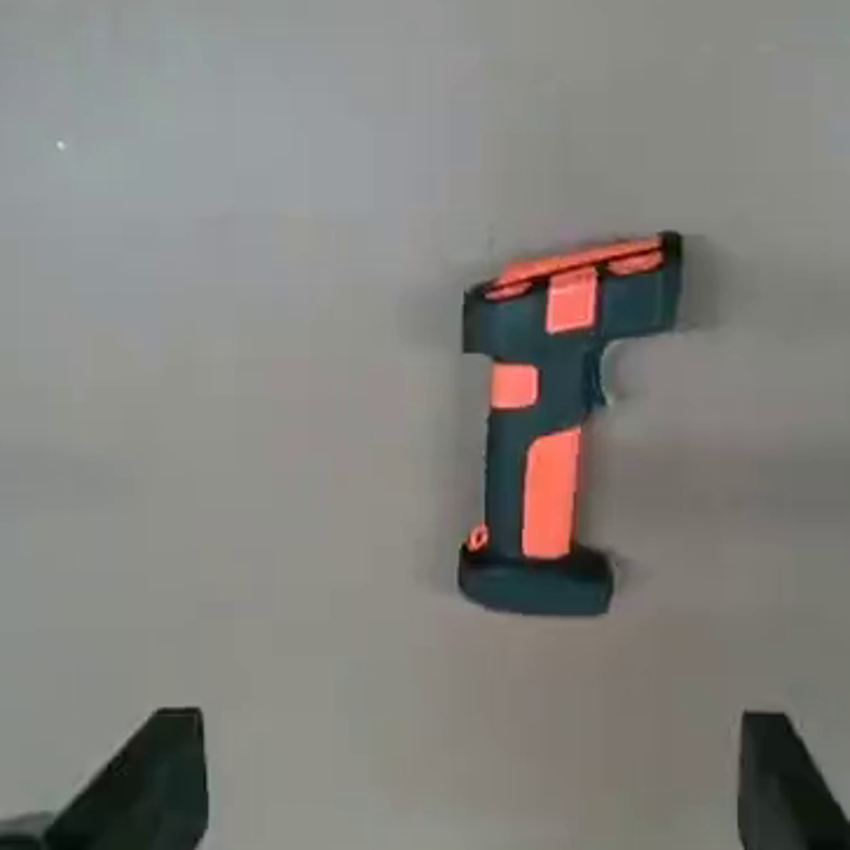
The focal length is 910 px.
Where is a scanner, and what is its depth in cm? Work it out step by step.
Location: (546, 417)
Opposite edges: (566, 614), (573, 249)
Size in pixels = √((573 − 566)² + (614 − 249)²) = 365 px
Actual size ≈ 18.3 cm
Depth = focal length × actual size ÷ size in pixels = 910 × 18.3 ÷ 365 = 45.6 cm
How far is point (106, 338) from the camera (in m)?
0.46
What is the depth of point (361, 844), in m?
0.52
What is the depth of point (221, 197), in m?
0.44
